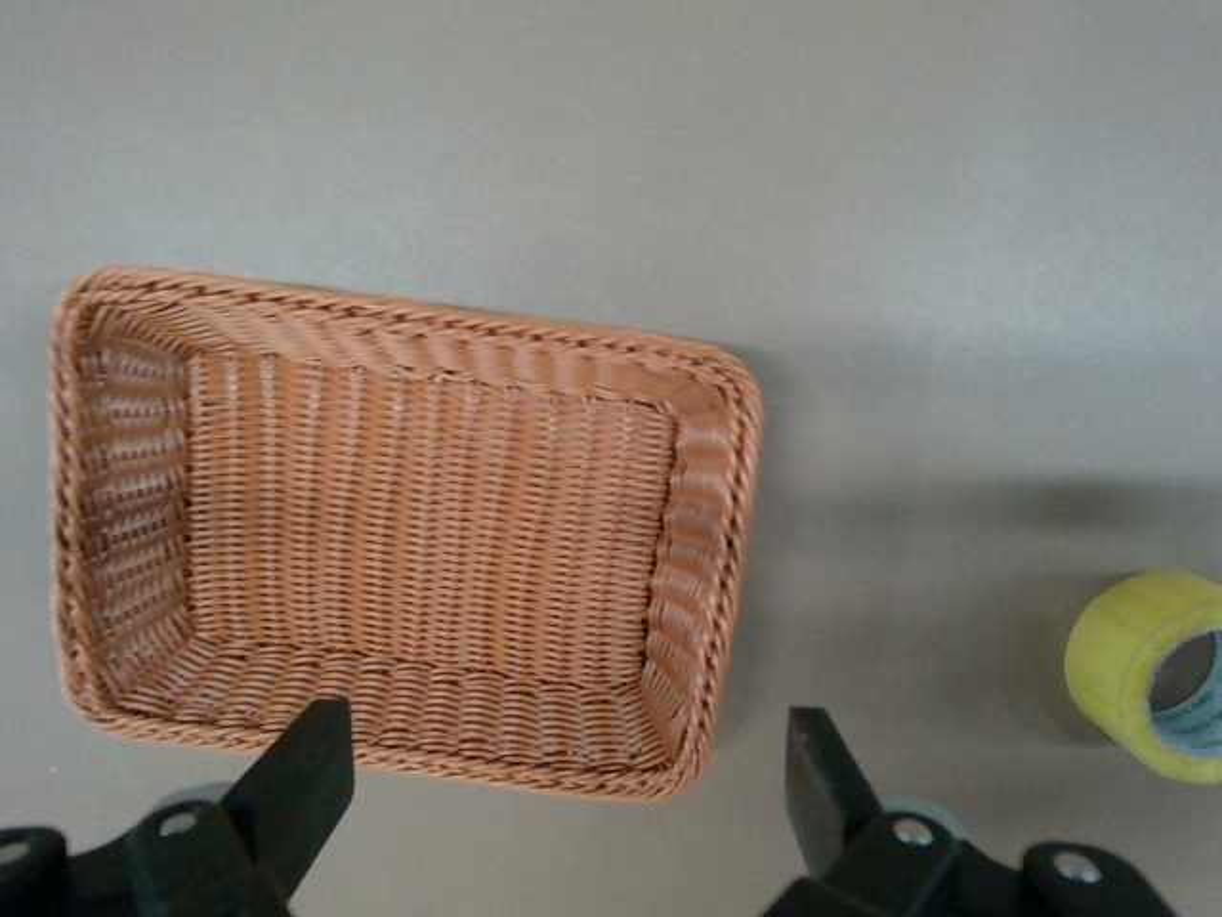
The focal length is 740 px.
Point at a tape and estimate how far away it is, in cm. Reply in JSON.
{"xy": [1142, 654], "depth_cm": 40.5}
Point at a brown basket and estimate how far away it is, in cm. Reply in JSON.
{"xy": [461, 520], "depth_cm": 43.1}
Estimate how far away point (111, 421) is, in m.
0.380
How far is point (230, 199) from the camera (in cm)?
40.0
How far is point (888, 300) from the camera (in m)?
0.414
